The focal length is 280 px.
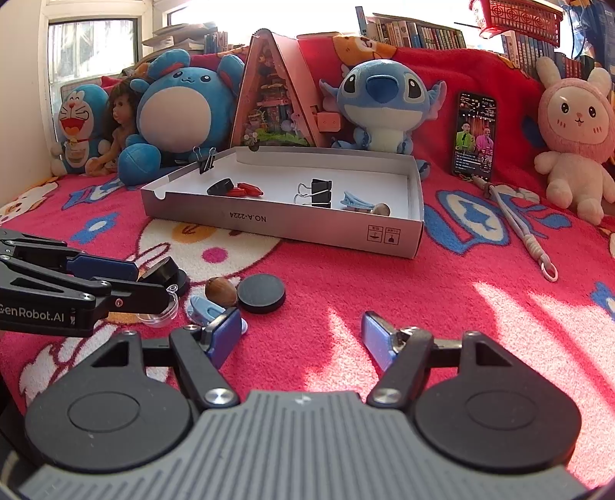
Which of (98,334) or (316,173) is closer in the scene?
(98,334)

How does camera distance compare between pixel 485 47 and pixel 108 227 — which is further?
pixel 485 47

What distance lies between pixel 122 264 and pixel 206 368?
152 millimetres

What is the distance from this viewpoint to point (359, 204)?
293 millimetres

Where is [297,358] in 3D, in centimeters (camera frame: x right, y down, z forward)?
(-0.4, 6.3, 15.1)

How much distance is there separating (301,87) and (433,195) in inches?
10.82

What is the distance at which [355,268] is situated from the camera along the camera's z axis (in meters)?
0.22

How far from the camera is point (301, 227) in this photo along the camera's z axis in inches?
9.51

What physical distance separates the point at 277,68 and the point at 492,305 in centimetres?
42.8

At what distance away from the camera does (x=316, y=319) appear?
0.18 m

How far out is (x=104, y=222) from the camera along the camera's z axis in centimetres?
30.1

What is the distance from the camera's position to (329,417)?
50 millimetres

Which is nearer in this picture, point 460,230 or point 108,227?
point 460,230

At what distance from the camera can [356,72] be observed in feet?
1.23

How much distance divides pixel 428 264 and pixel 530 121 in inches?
17.21

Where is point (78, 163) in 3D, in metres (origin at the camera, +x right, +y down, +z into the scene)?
(-0.574, -0.207, 0.544)

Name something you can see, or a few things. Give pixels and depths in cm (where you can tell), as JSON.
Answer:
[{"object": "small blue clip", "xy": [204, 308], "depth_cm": 16.2}, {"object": "flat black disc", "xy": [261, 293], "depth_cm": 18.7}, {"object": "white cardboard box lid", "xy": [308, 227], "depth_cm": 23.9}, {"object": "clear dome", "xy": [164, 316]}, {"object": "black cylinder", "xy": [163, 273], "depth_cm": 18.1}, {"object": "brown nut", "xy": [220, 292], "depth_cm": 17.8}]

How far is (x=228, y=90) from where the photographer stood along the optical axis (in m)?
0.46
